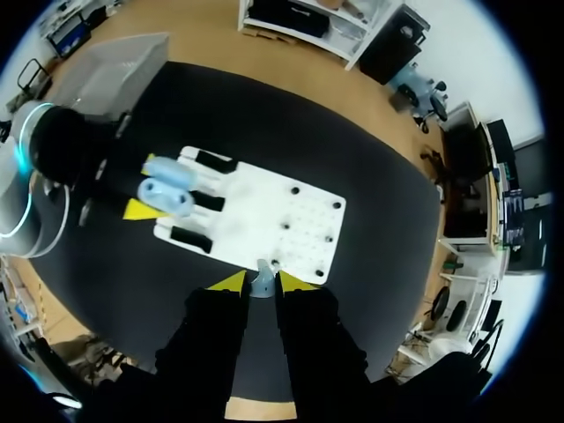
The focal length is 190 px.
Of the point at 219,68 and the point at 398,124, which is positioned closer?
the point at 219,68

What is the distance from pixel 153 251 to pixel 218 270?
11.4 centimetres

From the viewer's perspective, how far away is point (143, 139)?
26.9cm

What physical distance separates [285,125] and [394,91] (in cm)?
213.6

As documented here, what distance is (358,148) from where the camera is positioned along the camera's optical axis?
348 millimetres

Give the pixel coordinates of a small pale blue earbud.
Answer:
(263, 285)

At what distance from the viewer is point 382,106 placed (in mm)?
1376

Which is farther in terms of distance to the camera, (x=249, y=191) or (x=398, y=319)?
(x=398, y=319)

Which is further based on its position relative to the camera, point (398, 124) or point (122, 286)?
point (398, 124)

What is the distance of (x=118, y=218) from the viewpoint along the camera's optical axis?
0.806 ft

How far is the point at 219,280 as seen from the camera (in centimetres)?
27.1

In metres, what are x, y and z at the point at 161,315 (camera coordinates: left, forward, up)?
(0.189, 0.242, -0.191)

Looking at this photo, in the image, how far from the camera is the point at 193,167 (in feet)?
0.913

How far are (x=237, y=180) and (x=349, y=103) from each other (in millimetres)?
1480

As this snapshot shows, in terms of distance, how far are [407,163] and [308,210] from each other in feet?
1.055

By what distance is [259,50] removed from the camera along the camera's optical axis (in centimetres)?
120.6

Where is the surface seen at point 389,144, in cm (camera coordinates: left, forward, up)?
(-103.1, 132.3, 53.1)

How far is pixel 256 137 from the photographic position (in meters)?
0.309
